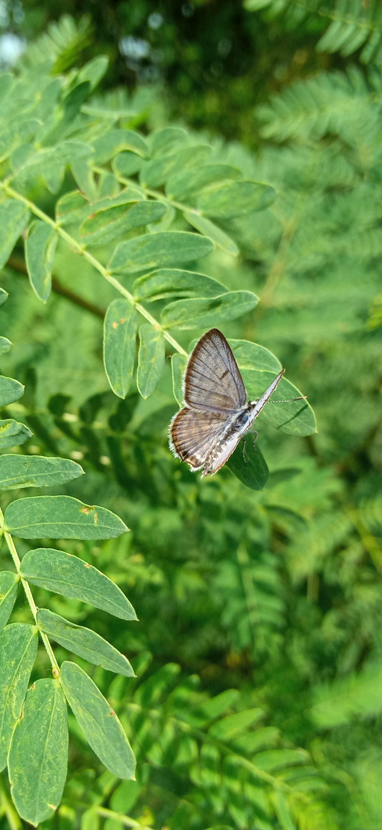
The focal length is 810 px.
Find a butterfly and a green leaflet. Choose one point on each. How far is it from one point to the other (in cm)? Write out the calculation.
Butterfly: at (214, 407), depth ≈ 12.2 cm
Green leaflet: at (40, 753), depth ≈ 9.9 cm
Offset in the image plane ≈ 4.8 cm
Depth offset = 12.2 - 9.9 = 2.3 cm
Total distance = √(offset in the image plane² + depth offset²) = √(4.8² + 2.3²) = 5.3 cm
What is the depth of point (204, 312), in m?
0.122
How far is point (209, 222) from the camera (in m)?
0.144
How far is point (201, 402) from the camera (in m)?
0.121
